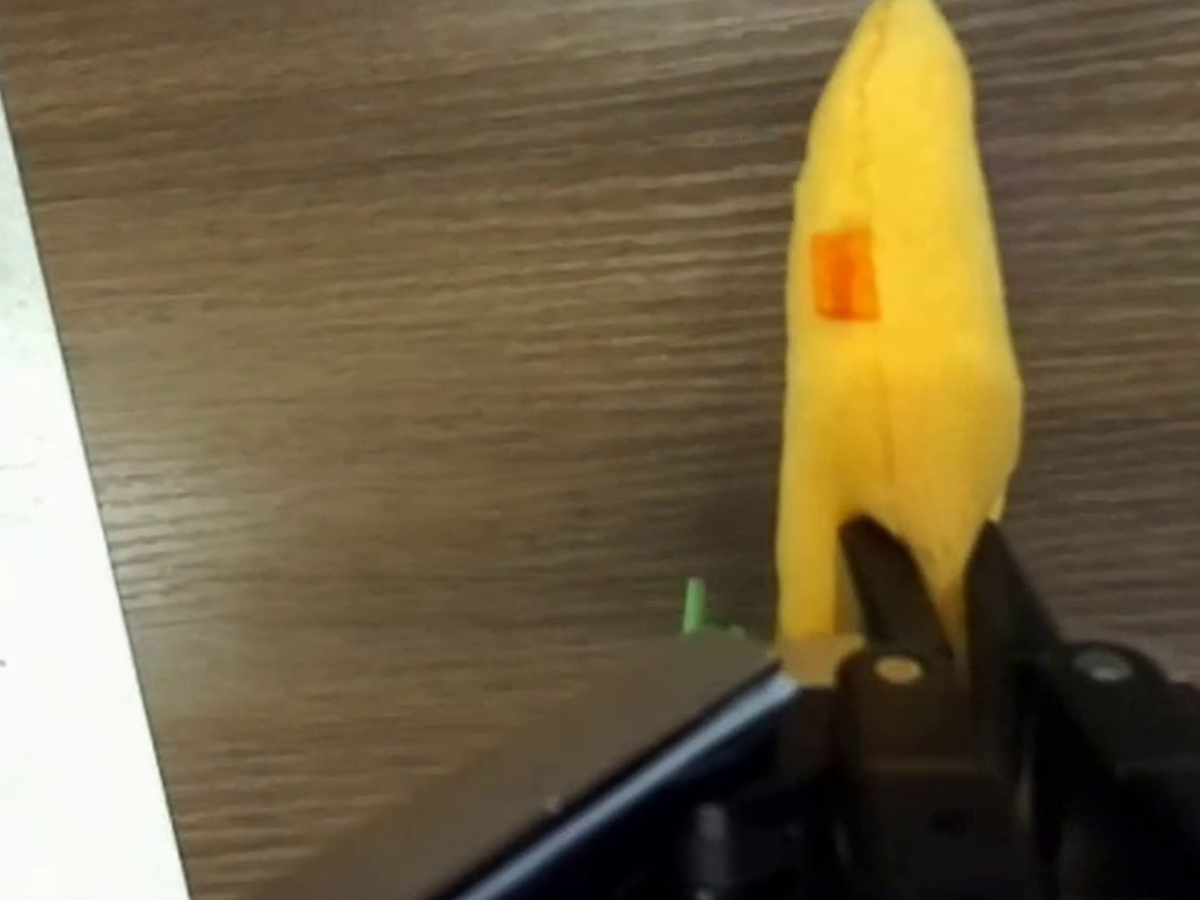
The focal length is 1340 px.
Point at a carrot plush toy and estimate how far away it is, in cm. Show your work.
Pixel: (904, 385)
Edges: (786, 311), (1005, 319)
Apparent size = √((1005 - 786)² + (319 - 311)²) = 219 px
True size ≈ 2.7 cm
Depth = focal length × true size / apparent size = 1340 × 2.7 / 219 = 16.5 cm
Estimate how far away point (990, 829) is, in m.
0.099
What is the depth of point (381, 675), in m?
0.239
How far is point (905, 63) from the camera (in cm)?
16.5
